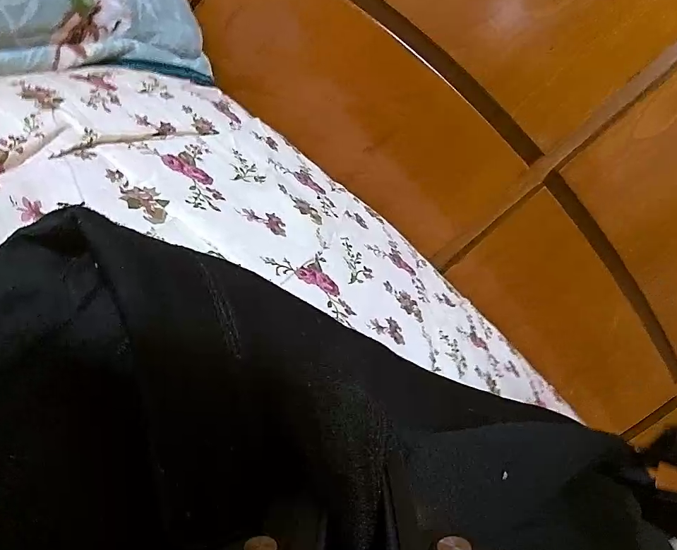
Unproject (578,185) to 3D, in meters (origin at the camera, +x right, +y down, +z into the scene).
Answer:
(0.233, -0.097, 0.378)

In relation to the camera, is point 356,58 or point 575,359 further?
point 575,359

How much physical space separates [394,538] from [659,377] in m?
0.557

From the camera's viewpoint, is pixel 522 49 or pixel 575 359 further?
pixel 575 359

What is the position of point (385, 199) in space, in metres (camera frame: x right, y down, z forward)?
(0.045, -0.074, 0.418)

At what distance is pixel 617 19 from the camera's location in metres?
0.299

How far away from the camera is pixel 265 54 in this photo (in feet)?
1.220

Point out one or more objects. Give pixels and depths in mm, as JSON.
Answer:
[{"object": "floral bed sheet", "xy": [13, 172], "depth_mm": 126}, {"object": "wooden panelled wardrobe", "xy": [577, 102], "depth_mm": 345}]

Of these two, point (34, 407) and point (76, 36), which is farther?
point (76, 36)

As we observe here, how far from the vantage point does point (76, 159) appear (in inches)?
6.17

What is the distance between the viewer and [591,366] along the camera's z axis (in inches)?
17.96

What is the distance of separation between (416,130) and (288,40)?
147mm

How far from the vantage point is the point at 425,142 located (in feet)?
1.273

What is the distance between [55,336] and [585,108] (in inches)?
17.05

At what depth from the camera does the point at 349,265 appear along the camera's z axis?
10.76 inches

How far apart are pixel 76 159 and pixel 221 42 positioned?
10.88 inches

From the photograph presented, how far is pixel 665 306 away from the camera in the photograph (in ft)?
1.336

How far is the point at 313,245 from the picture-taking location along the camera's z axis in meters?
0.258
